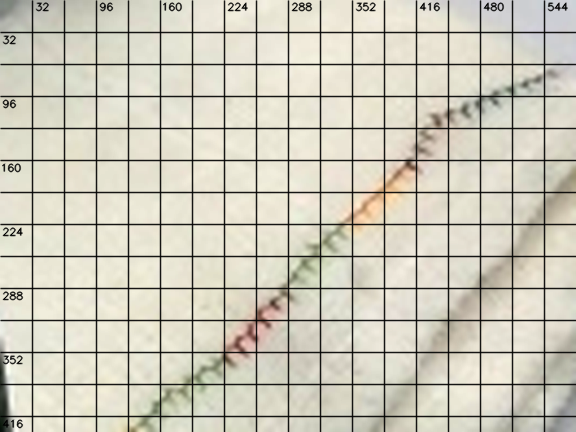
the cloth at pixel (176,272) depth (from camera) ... 15.5 centimetres
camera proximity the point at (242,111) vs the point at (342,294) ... the point at (342,294)
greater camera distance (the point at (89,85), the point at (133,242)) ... the point at (89,85)
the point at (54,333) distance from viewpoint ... 15.6 centimetres
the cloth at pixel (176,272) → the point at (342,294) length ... 2.9 centimetres
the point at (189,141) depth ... 17.1 centimetres
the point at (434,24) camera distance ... 17.0 centimetres
